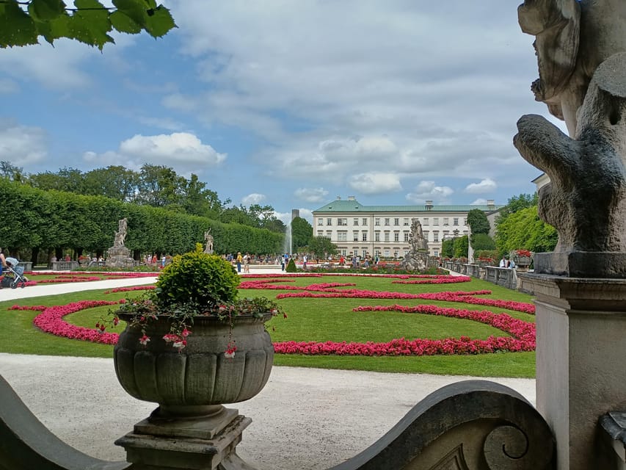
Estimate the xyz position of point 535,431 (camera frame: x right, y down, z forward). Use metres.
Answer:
(0.96, 0.85, 2.10)

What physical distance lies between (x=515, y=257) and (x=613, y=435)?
990 inches

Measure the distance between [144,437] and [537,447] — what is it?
1.87 m

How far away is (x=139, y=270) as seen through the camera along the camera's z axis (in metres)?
33.3

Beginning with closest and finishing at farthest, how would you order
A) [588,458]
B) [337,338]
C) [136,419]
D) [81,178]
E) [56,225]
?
[588,458], [136,419], [337,338], [56,225], [81,178]

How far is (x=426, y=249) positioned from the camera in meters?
35.7

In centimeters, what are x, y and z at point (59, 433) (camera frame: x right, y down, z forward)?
(-207, 162, 398)

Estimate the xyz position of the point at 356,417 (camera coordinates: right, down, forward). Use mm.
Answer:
(399, 1681, 4488)

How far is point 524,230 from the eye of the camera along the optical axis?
50.2 meters

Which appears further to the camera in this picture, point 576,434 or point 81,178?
point 81,178

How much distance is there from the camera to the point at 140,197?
6525 centimetres

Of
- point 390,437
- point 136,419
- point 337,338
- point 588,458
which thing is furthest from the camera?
point 337,338

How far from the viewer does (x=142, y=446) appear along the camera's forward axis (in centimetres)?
245

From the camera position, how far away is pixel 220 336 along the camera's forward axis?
2.57 m

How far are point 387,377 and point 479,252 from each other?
42785 mm

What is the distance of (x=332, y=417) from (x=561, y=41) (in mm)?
3551

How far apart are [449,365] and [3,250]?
3508 centimetres

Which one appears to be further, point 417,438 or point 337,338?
point 337,338

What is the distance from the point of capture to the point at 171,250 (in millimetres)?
48031

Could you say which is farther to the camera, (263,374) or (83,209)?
(83,209)

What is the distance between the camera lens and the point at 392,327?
984cm

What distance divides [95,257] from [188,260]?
4360 cm

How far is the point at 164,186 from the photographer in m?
64.9
